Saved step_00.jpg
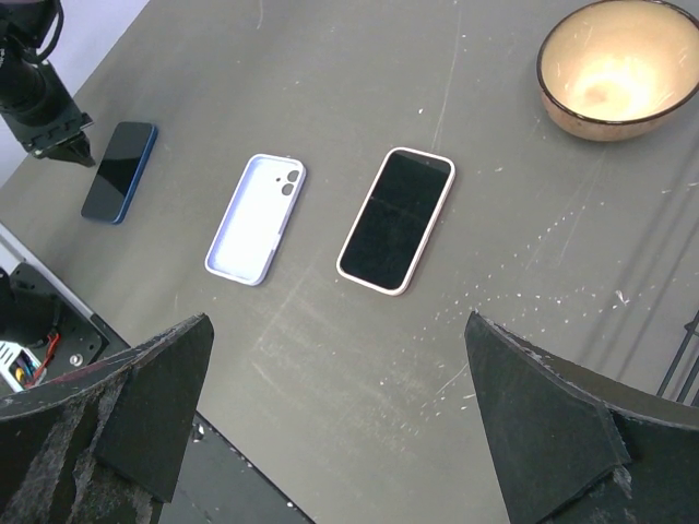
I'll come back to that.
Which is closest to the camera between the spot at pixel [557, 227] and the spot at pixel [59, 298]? spot at pixel [557, 227]
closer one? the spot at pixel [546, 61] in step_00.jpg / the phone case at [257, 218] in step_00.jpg spot at pixel [546, 61] in step_00.jpg
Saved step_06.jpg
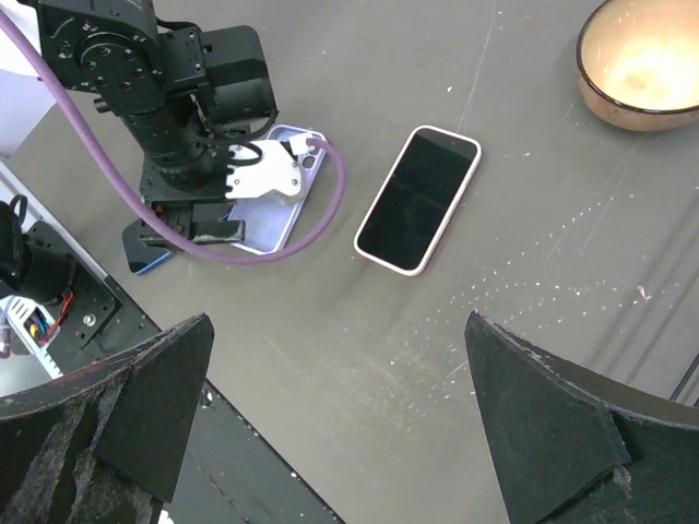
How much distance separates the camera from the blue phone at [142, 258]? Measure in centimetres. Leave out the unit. 50.5
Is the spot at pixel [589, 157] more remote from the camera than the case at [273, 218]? No.
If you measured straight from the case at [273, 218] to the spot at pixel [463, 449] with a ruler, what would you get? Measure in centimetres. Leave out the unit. 29.6
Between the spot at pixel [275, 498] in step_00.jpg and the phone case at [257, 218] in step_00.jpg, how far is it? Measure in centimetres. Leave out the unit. 28.7
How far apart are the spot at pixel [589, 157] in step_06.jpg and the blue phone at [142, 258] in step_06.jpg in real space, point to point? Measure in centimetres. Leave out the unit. 49.1
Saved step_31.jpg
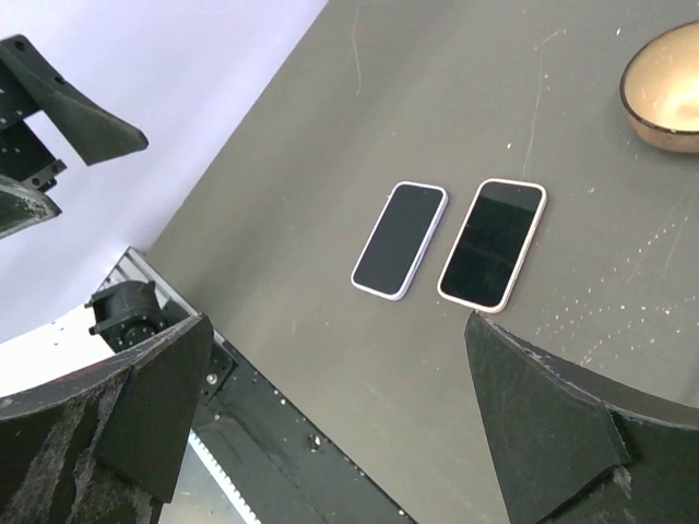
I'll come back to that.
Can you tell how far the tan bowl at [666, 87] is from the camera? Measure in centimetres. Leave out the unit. 42.3
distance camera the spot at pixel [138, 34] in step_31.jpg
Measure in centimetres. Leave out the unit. 69.1
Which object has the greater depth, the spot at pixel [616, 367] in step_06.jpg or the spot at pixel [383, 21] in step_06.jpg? spot at pixel [383, 21] in step_06.jpg
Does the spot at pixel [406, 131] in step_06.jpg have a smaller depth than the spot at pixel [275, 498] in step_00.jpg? No.
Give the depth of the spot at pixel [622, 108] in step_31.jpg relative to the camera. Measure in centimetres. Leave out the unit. 46.5
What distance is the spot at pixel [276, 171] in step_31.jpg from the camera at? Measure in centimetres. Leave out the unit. 70.7
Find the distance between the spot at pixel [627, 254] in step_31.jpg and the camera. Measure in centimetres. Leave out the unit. 40.3
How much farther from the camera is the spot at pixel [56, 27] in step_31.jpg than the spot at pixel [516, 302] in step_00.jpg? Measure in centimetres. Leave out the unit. 23.7
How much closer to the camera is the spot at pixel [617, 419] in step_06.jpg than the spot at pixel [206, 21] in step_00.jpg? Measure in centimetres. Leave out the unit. 55.6
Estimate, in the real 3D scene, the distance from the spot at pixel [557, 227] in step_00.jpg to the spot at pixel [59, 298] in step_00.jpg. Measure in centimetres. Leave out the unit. 57.3
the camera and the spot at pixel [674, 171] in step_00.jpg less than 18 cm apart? No.
